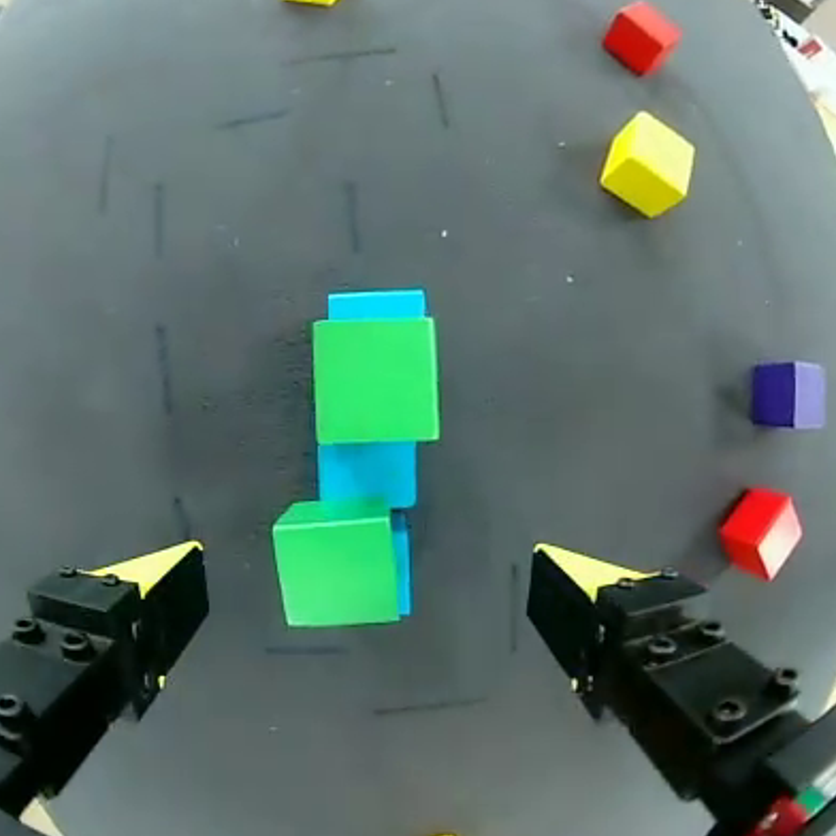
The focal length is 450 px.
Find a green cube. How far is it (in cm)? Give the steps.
Position in the image: (376, 387)
Edge pixels: (314, 383), (435, 378)
Size in pixels = sqrt((435 - 314)^2 + (383 - 378)^2) = 121 px
Actual size ≈ 3.0 cm
Distance from the camera = focal length * actual size / size in pixels = 450 * 3.0 / 121 = 11.2 cm
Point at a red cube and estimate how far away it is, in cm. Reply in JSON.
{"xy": [628, 41], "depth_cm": 15.3}
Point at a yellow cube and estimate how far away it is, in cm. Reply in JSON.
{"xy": [647, 173], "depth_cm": 14.1}
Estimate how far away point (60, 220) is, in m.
0.176
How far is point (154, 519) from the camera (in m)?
0.168
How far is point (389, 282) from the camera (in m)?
0.168
